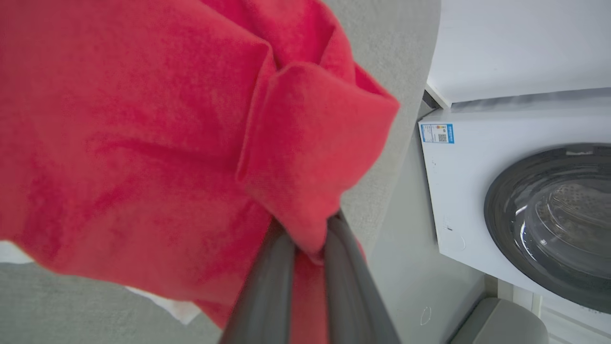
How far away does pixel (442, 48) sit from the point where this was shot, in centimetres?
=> Roughly 59.4 centimetres.
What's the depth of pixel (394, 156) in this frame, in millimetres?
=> Roughly 255 millimetres.
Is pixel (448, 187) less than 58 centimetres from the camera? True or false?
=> False.
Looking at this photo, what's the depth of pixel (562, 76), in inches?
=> Roughly 20.4 inches.
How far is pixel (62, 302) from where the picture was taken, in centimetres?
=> Roughly 12.7 centimetres.
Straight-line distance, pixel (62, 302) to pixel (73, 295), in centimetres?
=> Roughly 0.7 centimetres.
